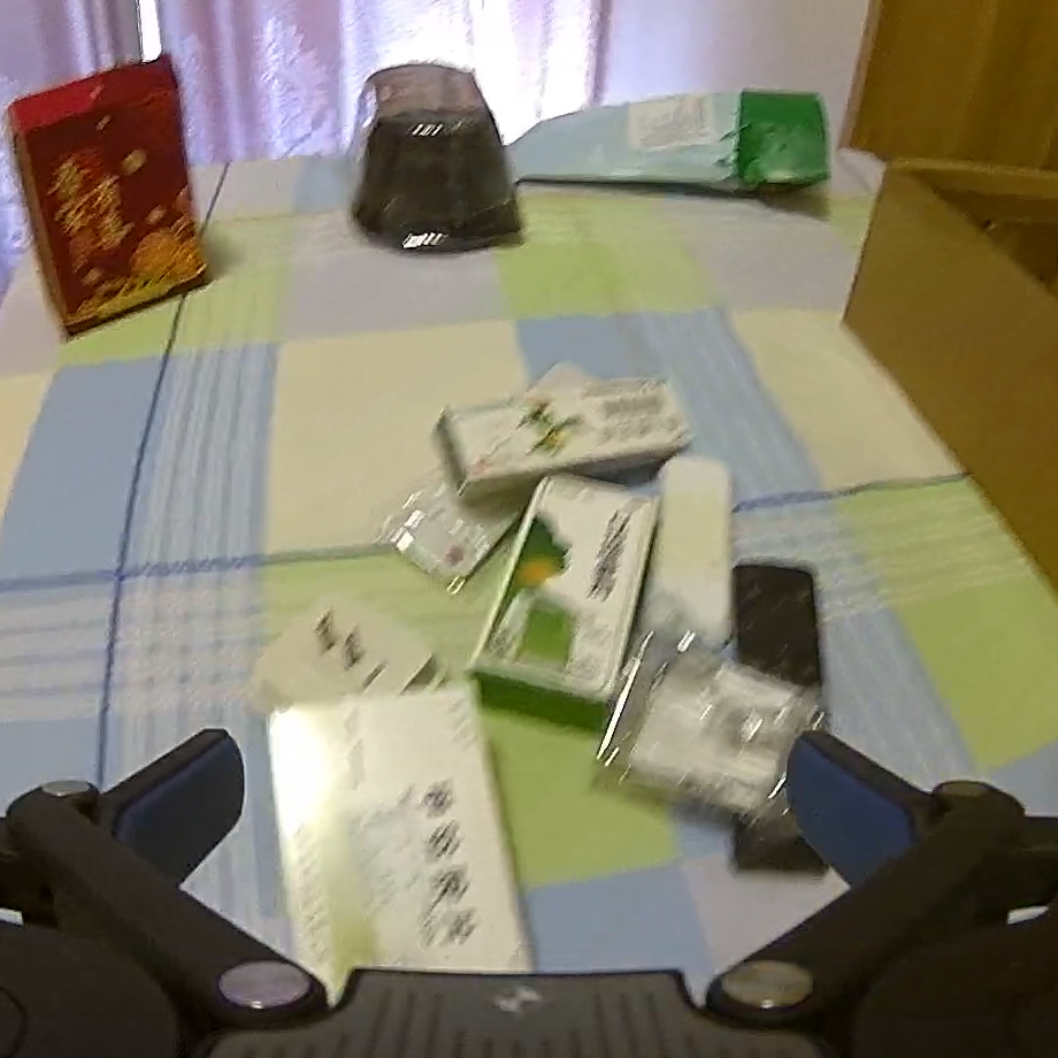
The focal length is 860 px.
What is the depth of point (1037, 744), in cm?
33.5
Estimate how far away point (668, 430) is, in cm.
42.4
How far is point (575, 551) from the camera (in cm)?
36.5
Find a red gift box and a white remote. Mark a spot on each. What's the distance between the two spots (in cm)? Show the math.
Red gift box: pixel (99, 146), depth ≈ 42.2 cm
White remote: pixel (694, 551), depth ≈ 38.9 cm
Difference in the image plane ≈ 40.0 cm
Depth difference = 42.2 - 38.9 = 3.3 cm
Total distance = sqrt(difference in the image plane^2 + depth difference^2) = sqrt(40.0^2 + 3.3^2) = 40.1 cm
